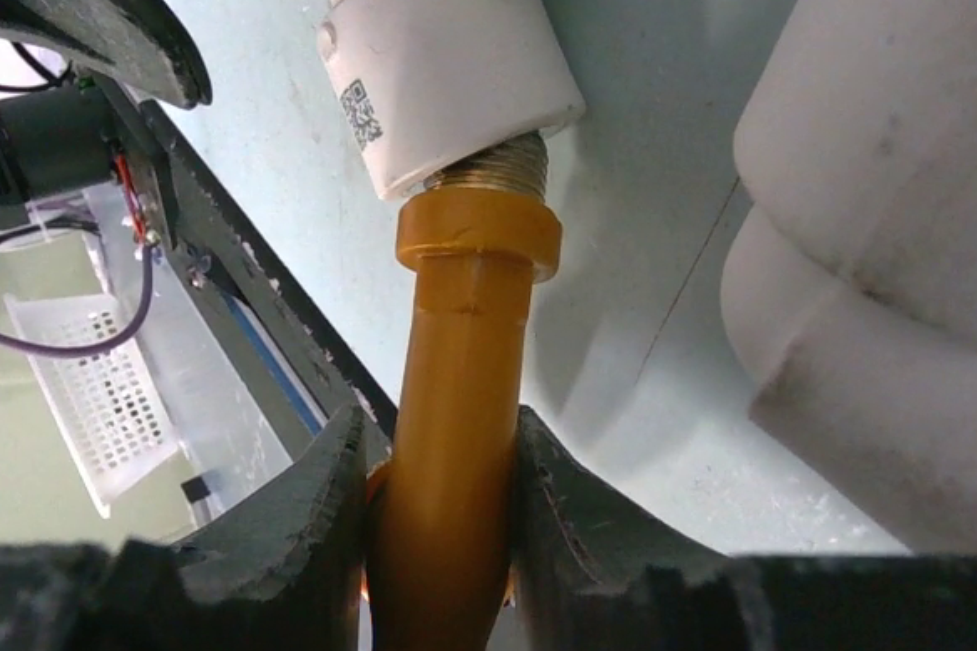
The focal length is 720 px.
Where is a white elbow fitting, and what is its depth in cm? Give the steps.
Pixel: (439, 46)
Endpoints: (326, 69), (543, 7)
Apparent span = √((543 - 326)² + (69 - 7)²) = 226 px
Real span ≈ 3.6 cm
Depth = focal length × real span / apparent span = 720 × 3.6 / 226 = 11.5 cm
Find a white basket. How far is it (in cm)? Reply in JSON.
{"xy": [99, 389], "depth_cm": 81.6}
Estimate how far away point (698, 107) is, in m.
0.10
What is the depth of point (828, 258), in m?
0.06
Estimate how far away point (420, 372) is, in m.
0.11
